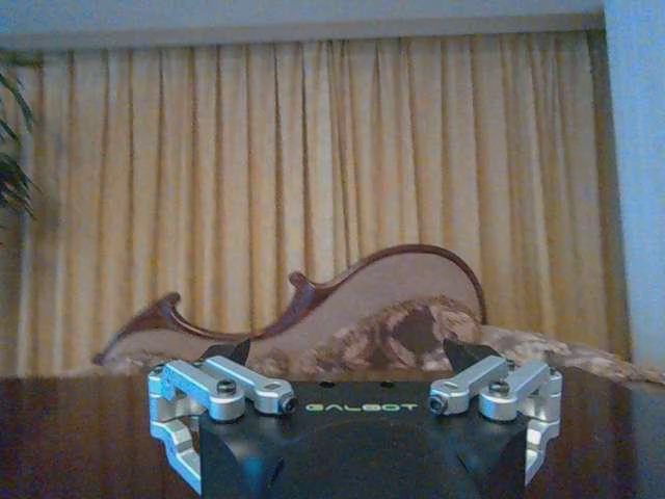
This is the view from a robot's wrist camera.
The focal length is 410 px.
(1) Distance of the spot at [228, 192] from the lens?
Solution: about 235 cm
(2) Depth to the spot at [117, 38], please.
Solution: about 230 cm
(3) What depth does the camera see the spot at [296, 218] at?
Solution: about 231 cm
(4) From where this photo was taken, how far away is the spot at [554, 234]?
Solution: about 232 cm
